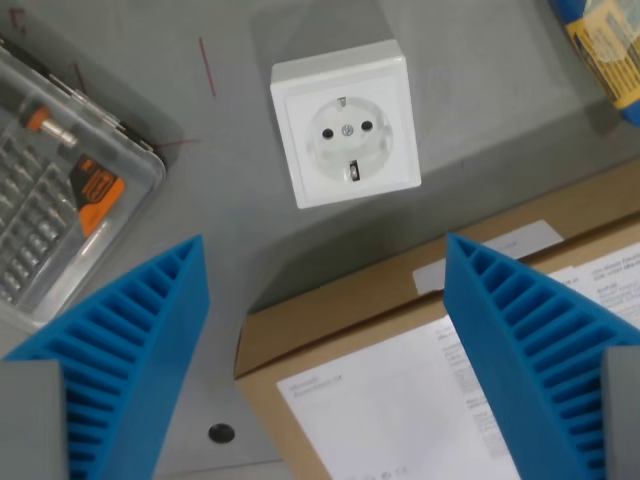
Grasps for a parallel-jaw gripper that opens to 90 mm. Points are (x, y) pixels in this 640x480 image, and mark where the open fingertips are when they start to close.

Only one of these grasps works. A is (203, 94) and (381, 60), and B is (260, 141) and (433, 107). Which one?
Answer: B

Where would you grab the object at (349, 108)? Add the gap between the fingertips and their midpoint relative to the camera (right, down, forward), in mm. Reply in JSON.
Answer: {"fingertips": [[264, 137], [428, 104]], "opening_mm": 83, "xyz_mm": [11, -62, 301]}

